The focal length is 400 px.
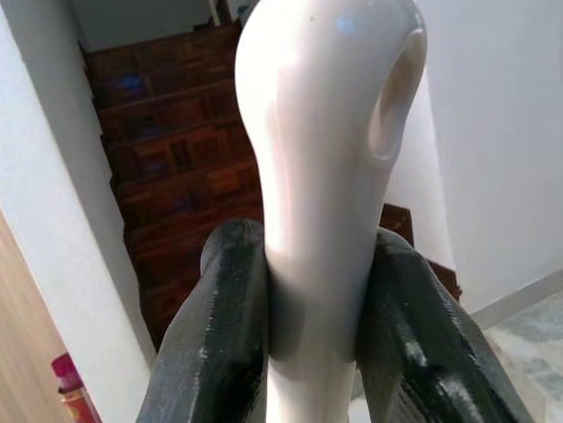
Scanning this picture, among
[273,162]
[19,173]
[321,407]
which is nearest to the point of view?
[273,162]

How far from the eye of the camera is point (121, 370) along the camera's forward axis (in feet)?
3.106

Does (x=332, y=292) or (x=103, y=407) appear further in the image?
(x=103, y=407)

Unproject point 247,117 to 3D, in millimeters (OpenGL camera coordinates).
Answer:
(-5, 15, -65)

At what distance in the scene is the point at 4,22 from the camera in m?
0.785

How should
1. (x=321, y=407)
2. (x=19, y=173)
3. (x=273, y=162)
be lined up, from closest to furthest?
1. (x=273, y=162)
2. (x=321, y=407)
3. (x=19, y=173)

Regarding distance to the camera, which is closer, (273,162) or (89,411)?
(273,162)

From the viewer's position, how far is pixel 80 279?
889 millimetres

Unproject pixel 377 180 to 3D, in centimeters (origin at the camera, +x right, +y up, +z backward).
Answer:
(1.6, 0.5, -6.8)

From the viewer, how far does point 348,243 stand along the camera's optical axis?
0.069 metres

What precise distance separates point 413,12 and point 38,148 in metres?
0.932

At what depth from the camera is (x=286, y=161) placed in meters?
0.063

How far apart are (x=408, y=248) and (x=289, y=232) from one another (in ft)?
0.099

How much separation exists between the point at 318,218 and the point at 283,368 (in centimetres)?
3.5

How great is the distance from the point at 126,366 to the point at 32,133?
557 mm

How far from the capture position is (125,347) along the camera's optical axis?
0.940 metres

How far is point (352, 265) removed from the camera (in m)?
0.071

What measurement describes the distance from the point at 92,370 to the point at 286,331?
1017 millimetres

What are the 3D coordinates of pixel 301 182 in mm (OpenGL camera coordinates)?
(3, 5, -63)

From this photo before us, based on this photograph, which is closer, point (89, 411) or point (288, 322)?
point (288, 322)

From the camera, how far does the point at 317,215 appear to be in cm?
6.5

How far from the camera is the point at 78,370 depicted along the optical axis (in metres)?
0.923

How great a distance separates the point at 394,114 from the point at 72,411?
1.415m
